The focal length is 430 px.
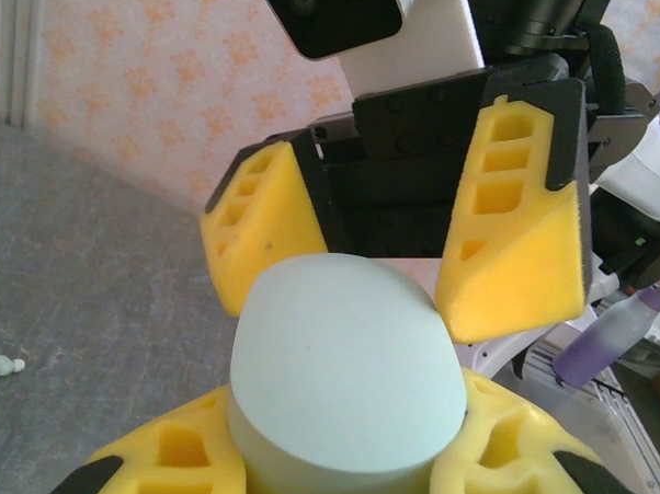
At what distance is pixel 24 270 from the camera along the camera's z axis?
52.1 cm

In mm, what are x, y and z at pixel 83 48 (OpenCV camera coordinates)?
(-405, -327, 700)

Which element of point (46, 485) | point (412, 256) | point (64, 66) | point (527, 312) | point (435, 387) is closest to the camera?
point (435, 387)

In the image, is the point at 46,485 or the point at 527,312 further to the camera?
the point at 46,485

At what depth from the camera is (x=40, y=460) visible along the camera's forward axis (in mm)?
378

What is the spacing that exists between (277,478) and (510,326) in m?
0.058

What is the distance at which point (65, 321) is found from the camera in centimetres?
49.2

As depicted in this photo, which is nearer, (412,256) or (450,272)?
(450,272)

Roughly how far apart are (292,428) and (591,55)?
0.759 feet

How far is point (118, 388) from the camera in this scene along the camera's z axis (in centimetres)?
46.0

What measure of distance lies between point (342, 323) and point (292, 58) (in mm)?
662

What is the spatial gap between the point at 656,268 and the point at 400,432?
45.1 centimetres

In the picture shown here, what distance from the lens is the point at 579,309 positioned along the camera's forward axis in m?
0.097

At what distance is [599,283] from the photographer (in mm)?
410

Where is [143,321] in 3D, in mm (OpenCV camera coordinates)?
(-234, 93, 538)

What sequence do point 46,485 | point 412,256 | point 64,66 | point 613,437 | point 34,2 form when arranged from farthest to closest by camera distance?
point 613,437, point 64,66, point 34,2, point 46,485, point 412,256

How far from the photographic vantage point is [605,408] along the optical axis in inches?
33.28

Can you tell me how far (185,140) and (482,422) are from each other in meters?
0.769

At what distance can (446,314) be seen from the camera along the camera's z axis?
0.287 feet

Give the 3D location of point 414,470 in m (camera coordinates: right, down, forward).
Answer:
(0.012, 0.032, 0.061)

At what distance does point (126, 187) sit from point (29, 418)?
1.417ft

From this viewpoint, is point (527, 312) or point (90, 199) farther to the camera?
point (90, 199)

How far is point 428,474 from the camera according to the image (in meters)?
0.063
